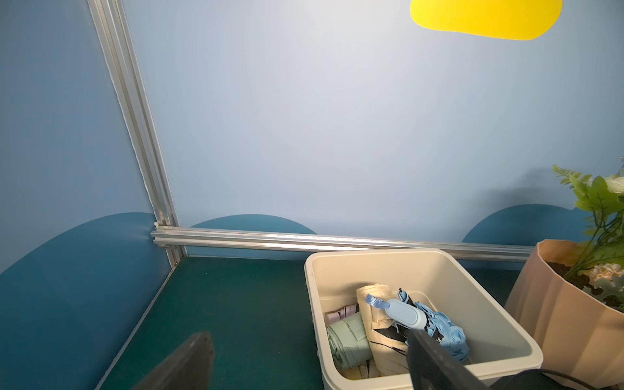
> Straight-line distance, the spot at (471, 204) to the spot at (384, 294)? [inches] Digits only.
12.8
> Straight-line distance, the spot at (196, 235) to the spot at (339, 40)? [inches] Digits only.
17.8
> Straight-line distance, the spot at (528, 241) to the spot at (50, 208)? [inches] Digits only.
37.4
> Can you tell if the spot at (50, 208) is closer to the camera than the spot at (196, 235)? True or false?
True
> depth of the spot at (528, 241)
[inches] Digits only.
22.1
